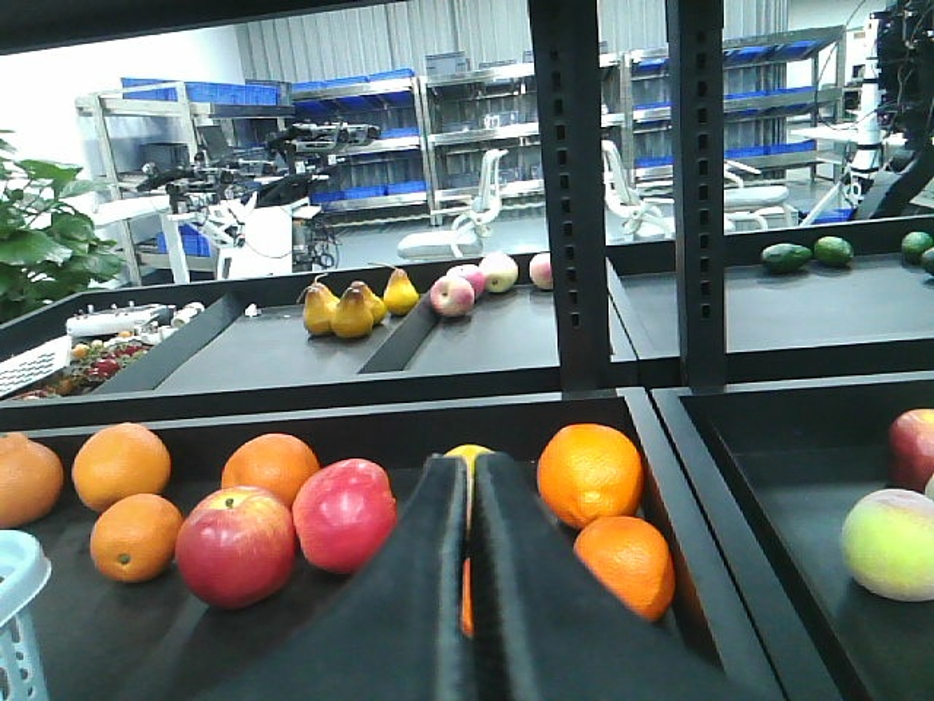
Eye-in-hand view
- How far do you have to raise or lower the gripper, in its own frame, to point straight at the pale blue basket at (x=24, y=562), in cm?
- It's 19.8 cm down.
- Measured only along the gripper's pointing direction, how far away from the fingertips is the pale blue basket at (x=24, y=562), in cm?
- 23.4 cm more.
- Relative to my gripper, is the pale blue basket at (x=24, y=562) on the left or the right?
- Left, that's it.
